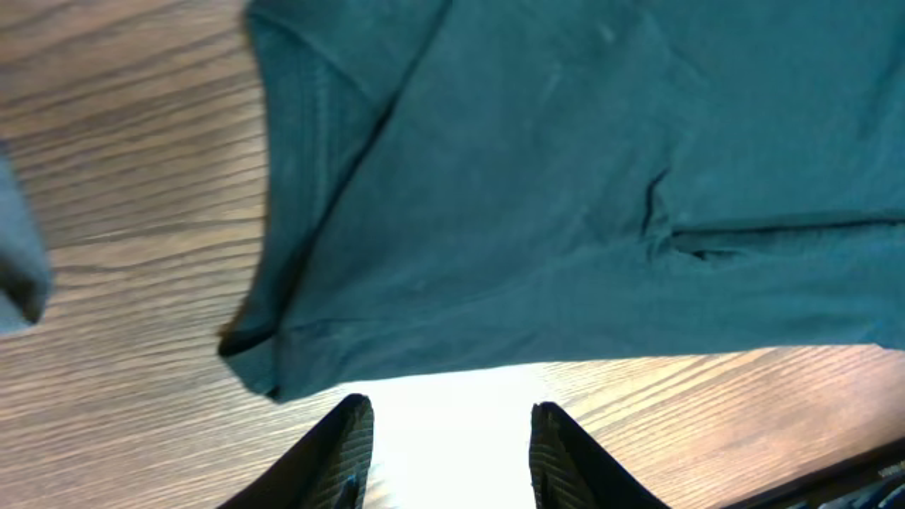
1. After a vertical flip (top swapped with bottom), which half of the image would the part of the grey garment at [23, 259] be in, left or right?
left
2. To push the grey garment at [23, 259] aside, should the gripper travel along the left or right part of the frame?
left
